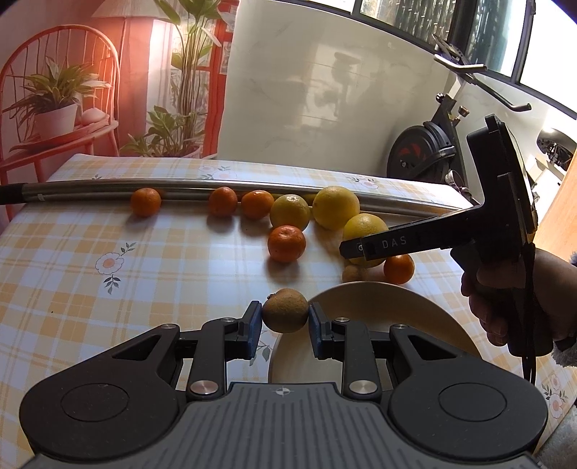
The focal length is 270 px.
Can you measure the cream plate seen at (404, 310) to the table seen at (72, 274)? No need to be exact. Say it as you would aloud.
Three hundred twenty-nine millimetres.
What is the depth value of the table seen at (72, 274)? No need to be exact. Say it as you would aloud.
Two hundred six millimetres.
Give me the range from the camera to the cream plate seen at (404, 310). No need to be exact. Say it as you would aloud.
Two hundred thirty-eight millimetres.
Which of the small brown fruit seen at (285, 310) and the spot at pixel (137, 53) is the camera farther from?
The spot at pixel (137, 53).
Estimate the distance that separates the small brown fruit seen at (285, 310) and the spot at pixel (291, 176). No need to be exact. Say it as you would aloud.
Three hundred forty-seven millimetres.
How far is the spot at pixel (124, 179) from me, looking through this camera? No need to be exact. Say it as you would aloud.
Three hundred three millimetres.
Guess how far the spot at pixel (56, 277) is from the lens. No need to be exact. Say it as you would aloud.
One hundred ninety-six millimetres.
